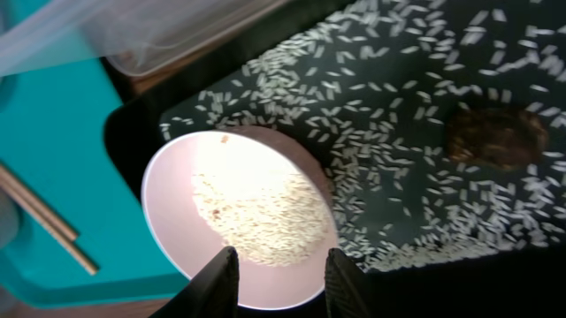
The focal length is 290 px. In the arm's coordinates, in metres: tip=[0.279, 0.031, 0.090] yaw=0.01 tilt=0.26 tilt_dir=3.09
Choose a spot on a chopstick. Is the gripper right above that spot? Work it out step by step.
Chopstick: pixel (26, 193)
Where the gripper would land: (315, 168)
Error right in the picture: about -0.280 m
Error up in the picture: about -0.074 m
Picture right, in the arm's axes = (cos(yaw), sin(yaw)) = (cos(0.01), sin(0.01)) = (1.000, 0.010)
Picture up, in the arm's axes = (-sin(yaw), cos(yaw)) = (-0.010, 1.000)
Move = error right * picture right + error up * picture up = -0.280 * (1.000, 0.010) + (-0.074) * (-0.010, 1.000) = (-0.279, -0.077) m
Target = tip + move = (0.279, 0.031) + (-0.279, -0.077) = (0.000, -0.046) m
Length of the move = sqrt((-0.279)^2 + (-0.077)^2) = 0.289 m
Lined up (within 0.02 m)? 0.289 >= 0.02, so no
